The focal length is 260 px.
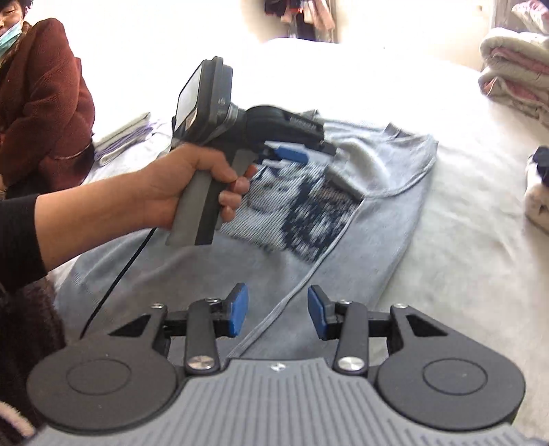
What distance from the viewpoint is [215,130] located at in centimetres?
19.1

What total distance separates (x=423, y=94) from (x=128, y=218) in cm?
71.6

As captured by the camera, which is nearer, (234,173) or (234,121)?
(234,121)

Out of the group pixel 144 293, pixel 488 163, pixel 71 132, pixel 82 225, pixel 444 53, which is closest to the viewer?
pixel 82 225

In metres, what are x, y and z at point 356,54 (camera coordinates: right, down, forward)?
(0.393, -0.848, 0.989)

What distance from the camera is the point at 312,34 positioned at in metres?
2.06

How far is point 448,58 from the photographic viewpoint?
1.46 metres

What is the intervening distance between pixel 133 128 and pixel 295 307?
1.852 ft

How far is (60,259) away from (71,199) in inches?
2.18

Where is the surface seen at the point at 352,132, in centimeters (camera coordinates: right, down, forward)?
(13.2, -16.3, 40.4)

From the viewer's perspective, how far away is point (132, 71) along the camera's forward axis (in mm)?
1365

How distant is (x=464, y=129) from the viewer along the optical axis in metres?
0.39

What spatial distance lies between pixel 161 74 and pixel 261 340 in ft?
6.79

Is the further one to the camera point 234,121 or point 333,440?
point 234,121

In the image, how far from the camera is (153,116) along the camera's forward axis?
536 mm

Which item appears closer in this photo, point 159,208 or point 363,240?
point 159,208

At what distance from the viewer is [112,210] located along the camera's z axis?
0.18m

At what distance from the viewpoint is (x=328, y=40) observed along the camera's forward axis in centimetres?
203.1

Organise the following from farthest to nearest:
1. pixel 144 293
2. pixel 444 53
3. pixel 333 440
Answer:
pixel 444 53, pixel 144 293, pixel 333 440

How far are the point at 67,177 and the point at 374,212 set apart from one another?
0.61 m

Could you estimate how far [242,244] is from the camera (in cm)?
26.1

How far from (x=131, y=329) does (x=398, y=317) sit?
0.291ft

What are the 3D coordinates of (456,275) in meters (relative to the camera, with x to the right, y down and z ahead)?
(0.173, 0.046, 0.198)
